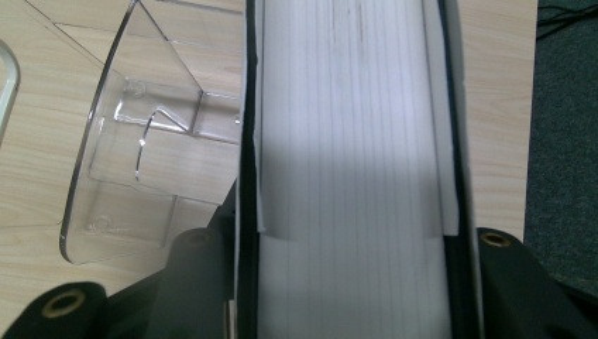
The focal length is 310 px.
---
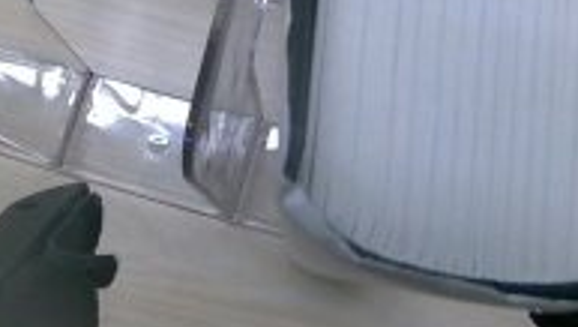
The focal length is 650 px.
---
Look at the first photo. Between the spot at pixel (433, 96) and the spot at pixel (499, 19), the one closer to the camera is the spot at pixel (433, 96).
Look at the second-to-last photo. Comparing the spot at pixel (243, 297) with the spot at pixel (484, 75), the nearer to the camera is the spot at pixel (243, 297).
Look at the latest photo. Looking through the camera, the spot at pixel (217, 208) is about 28 centimeters away.
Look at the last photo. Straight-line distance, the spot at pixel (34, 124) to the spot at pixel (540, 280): 26 centimeters.
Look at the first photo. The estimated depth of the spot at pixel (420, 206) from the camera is 7 centimeters.
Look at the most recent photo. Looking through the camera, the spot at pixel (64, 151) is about 29 centimeters away.
